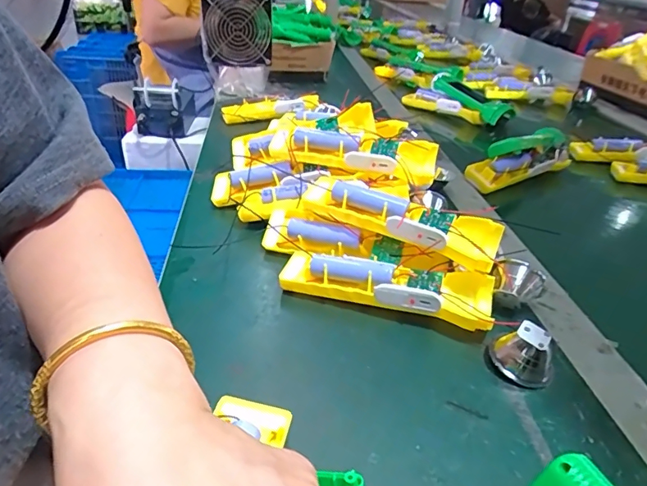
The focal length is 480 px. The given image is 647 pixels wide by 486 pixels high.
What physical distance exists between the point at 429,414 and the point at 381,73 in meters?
0.915

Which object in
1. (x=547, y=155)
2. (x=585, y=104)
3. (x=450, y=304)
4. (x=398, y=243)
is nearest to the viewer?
(x=450, y=304)

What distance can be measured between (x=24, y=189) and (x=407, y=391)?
0.250 m

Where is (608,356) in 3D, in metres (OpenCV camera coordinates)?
(0.207, 0.082, 0.349)

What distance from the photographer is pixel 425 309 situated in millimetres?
353

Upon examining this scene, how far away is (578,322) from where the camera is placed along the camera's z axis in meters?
0.372

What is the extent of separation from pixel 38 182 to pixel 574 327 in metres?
0.373

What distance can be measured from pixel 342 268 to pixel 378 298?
3.7 centimetres

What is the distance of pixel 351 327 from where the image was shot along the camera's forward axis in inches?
14.25

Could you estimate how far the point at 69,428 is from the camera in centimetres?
15.3

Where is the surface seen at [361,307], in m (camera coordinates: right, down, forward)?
(0.029, 0.050, 0.372)

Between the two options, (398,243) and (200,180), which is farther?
(200,180)

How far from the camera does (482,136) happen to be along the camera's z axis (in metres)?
0.806

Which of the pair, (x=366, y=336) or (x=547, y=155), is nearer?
(x=366, y=336)

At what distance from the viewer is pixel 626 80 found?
0.973 m

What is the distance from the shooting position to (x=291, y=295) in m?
0.392

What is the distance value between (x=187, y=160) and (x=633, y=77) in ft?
3.109

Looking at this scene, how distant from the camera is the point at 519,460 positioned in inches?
10.67

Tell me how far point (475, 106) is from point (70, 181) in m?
0.695

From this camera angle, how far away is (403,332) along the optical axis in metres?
0.360

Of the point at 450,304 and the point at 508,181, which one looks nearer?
the point at 450,304

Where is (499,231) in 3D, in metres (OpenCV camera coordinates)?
(0.142, -0.009, 0.387)

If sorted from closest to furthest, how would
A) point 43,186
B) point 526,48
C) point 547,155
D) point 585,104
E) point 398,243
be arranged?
point 43,186
point 398,243
point 547,155
point 585,104
point 526,48
